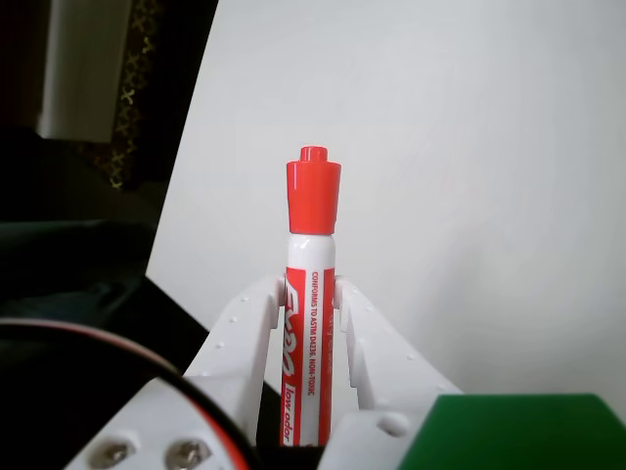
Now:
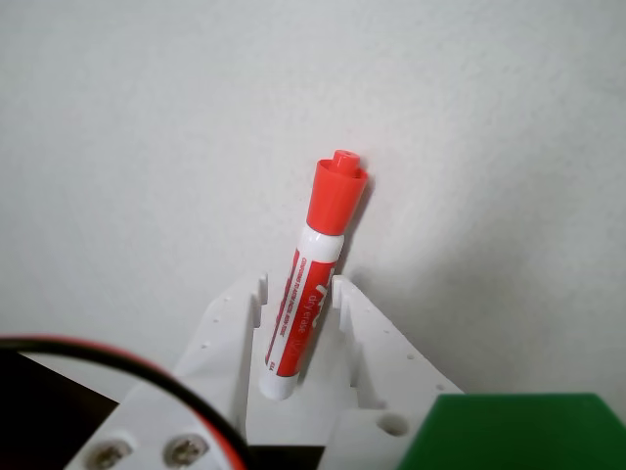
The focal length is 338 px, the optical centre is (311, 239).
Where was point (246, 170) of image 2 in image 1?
[363, 251]
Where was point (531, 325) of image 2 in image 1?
[489, 358]
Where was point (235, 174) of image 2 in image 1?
[357, 251]
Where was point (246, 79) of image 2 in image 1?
[373, 215]
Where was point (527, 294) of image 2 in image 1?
[487, 340]
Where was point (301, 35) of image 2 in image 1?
[401, 205]
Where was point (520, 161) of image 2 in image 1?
[487, 276]
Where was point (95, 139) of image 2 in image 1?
hidden
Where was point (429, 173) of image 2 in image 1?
[447, 272]
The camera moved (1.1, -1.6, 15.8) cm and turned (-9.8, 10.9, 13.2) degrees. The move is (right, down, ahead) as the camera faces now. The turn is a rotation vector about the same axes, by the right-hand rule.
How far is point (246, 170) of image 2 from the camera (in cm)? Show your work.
In image 1: (363, 251)
Lens distortion: small
Corrected for the turn = (363, 251) rotated by (9.8, -10.9, -13.2) degrees = (294, 189)
Disparity in x = 294 - 246 = 48 px
Pixels from centre = 294 - 311 = -17 px
Depth = (focal length * move right - pixels from centre * move ahead) / disparity = (338 * 1.1 - (-17) * 15.8) / 48 = (371.8 - (-268.6)) / 48 = 640.4 / 48 = 13.3 cm
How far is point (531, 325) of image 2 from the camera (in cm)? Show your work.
In image 1: (489, 358)
Lens distortion: small
Corrected for the turn = (489, 358) rotated by (9.8, -10.9, -13.2) degrees = (423, 258)
Disparity in x = 423 - 531 = -108 px
Pixels from centre = 423 - 311 = 112 px
Depth = (focal length * move right - pixels from centre * move ahead) / disparity = (338 * 1.1 - 112 * 15.8) / (-108) = (371.8 - 1769.6) / (-108) = -1397.8 / (-108) = 12.9 cm
